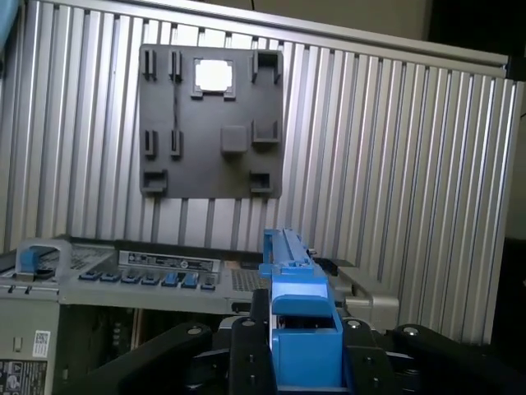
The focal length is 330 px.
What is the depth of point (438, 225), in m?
0.54
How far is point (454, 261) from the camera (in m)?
0.54
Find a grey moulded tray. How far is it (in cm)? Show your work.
Position in the image: (210, 102)
Opposite edges: (212, 48), (212, 197)
Size in the image = 197 - 48 = 149 px
Actual size ≈ 21.6 cm
Distance from the camera = focal length × actual size / size in the image = 330 × 21.6 / 149 = 47.8 cm
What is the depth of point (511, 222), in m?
1.32
